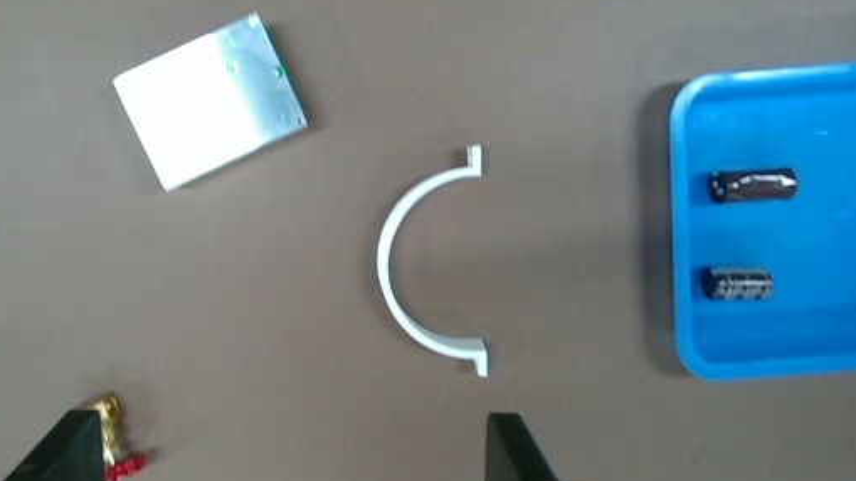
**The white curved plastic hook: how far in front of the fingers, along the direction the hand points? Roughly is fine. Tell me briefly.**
Around 394 mm to go.

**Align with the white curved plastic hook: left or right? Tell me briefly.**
Looks like right.

